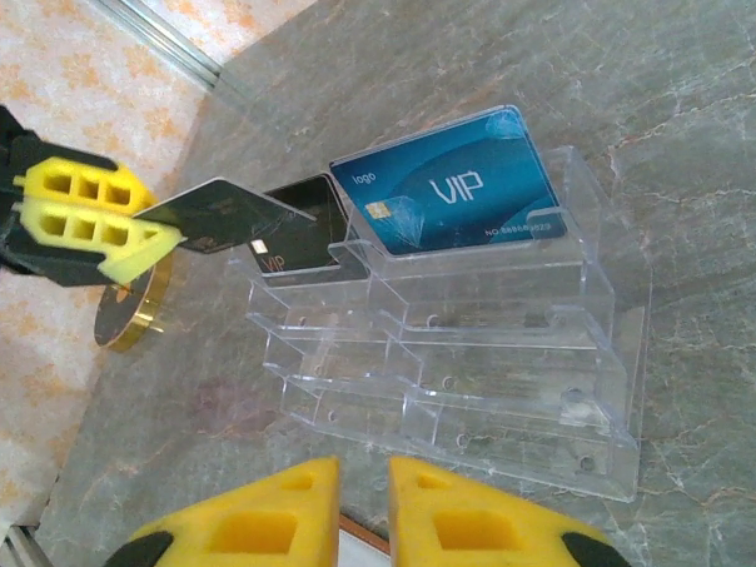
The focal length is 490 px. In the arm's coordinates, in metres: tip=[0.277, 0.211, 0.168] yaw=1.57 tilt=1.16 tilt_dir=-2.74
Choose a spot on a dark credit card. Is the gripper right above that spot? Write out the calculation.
Dark credit card: at (297, 247)
Where the gripper would land: (625, 535)
Offset right in the picture ≈ -0.102 m
Offset up in the picture ≈ 0.140 m
Picture right, in the arm's axes = (cos(yaw), sin(yaw)) = (cos(1.57), sin(1.57)) = (0.001, 1.000)
Picture up, in the arm's axes = (-sin(yaw), cos(yaw)) = (-1.000, 0.001)
Move = offset right × picture right + offset up × picture up = -0.102 × (0.001, 1.000) + 0.140 × (-1.000, 0.001) = (-0.140, -0.102) m
New position = tip + move = (0.277, 0.211) + (-0.140, -0.102) = (0.137, 0.109) m
Length of the move = √((-0.140)² + (-0.102)²) = 0.173 m
Lined up (within 0.02 m)? 0.173 ≥ 0.02, so no
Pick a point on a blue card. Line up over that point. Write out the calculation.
Blue card: at (457, 184)
Where the gripper would land: (625, 535)
Offset right in the picture ≈ 0.001 m
Offset up in the picture ≈ 0.113 m
Picture right, in the arm's axes = (cos(yaw), sin(yaw)) = (cos(1.57), sin(1.57)) = (0.001, 1.000)
Picture up, in the arm's axes = (-sin(yaw), cos(yaw)) = (-1.000, 0.001)
Move = offset right × picture right + offset up × picture up = 0.001 × (0.001, 1.000) + 0.113 × (-1.000, 0.001) = (-0.113, 0.001) m
New position = tip + move = (0.277, 0.211) + (-0.113, 0.001) = (0.164, 0.212) m
Length of the move = √((-0.113)² + 0.001²) = 0.113 m
Lined up already (within 0.02 m)? 0.113 ≥ 0.02, so no
